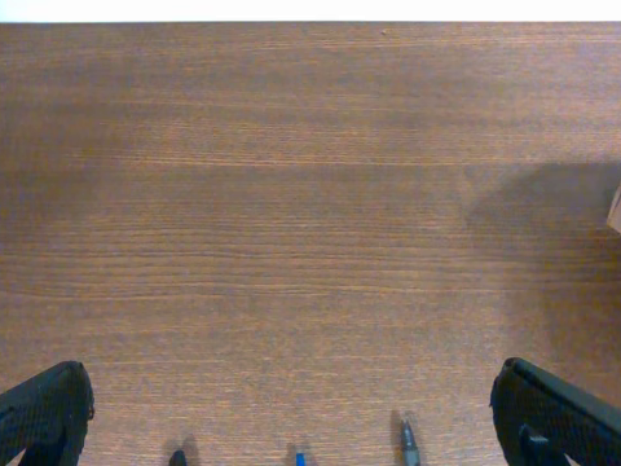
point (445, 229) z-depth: 13.0 inches.
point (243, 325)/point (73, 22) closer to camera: Point (243, 325).
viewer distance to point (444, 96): 14.6 inches.
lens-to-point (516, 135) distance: 14.2 inches.
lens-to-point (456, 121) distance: 14.3 inches.
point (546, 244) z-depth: 13.0 inches.
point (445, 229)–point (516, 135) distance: 4.4 inches.
